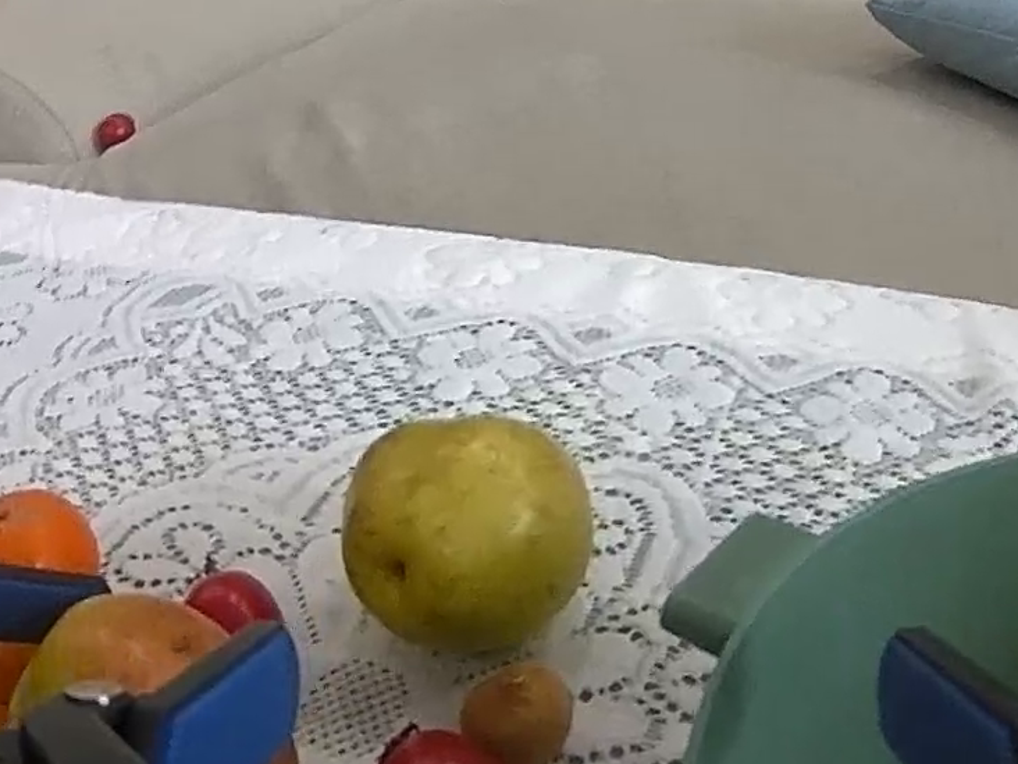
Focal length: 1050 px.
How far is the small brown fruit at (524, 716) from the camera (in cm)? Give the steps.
Physical span ≈ 2.5 cm
Edges: (482, 677), (561, 750)
Apparent span = √((561 − 482)² + (750 − 677)²) = 108 px
Distance from the camera = focal length × physical span ÷ apparent span = 1050 × 2.5 ÷ 108 = 24.3 cm
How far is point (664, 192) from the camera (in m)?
0.555
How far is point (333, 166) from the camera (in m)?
0.610
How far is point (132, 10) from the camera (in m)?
0.838
